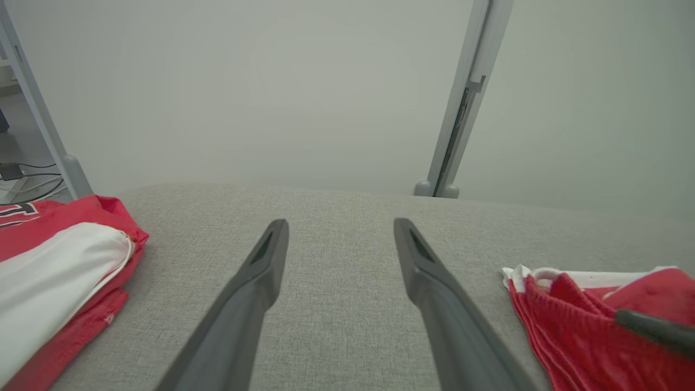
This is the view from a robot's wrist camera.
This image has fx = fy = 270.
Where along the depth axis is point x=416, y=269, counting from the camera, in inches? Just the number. 3
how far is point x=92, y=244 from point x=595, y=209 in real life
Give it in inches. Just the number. 41
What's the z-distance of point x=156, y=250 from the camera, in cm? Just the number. 25
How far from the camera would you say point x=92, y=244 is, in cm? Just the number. 18
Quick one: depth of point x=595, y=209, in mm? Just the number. 725
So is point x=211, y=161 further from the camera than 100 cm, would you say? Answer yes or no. no
